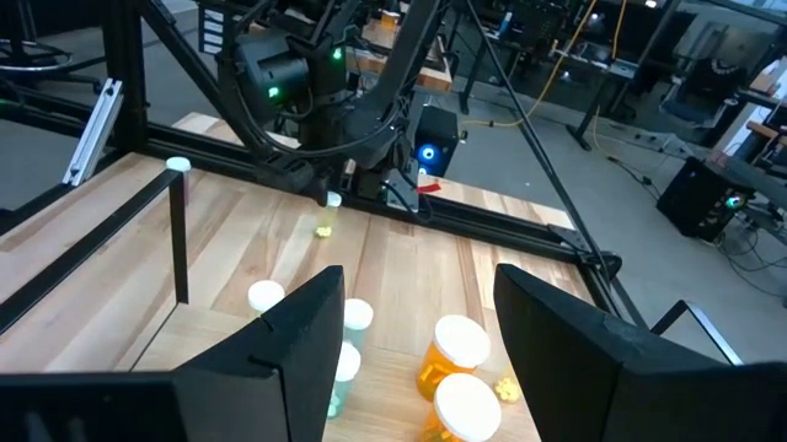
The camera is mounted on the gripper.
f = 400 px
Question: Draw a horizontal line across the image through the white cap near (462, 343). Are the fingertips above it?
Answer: yes

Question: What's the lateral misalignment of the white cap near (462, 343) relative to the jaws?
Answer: 4.6 cm to the right

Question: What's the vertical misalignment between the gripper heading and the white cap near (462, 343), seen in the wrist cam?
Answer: 14.3 cm down

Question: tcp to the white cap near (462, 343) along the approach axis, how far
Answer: 15.9 cm

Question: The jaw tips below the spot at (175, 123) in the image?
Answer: yes

